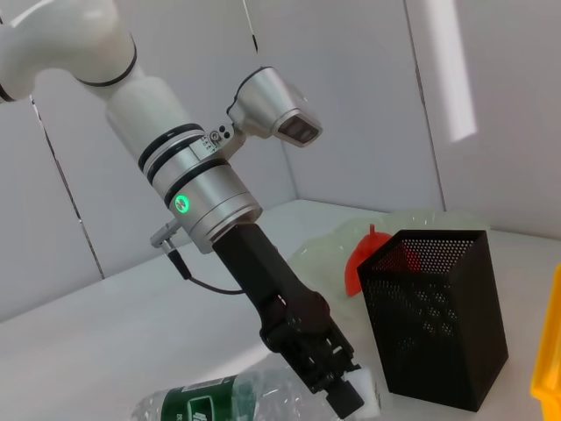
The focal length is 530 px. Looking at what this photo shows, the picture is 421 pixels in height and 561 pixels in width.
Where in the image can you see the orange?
(354, 274)

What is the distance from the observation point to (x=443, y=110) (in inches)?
26.63

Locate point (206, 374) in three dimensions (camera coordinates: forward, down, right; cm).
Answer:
(52.6, 16.1, -7.9)

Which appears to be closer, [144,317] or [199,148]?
[199,148]

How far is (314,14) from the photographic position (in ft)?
2.725

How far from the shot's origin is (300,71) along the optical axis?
3.022ft

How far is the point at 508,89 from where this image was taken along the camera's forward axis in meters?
0.587

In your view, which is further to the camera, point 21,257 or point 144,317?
point 21,257

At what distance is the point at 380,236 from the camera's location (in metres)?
0.551

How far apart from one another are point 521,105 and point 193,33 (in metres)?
0.597

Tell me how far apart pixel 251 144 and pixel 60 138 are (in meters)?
0.341

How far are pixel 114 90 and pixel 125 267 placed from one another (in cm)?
63.8

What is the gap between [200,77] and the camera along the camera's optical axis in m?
0.971

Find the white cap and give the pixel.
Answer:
(364, 390)

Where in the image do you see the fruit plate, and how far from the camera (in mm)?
(329, 246), 645 mm

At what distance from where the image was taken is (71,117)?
0.883m

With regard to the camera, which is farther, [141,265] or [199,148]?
[141,265]

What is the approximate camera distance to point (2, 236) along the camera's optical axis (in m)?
0.857

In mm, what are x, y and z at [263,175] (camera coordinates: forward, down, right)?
(1059, -72, -46)

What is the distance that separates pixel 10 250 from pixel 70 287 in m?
0.114
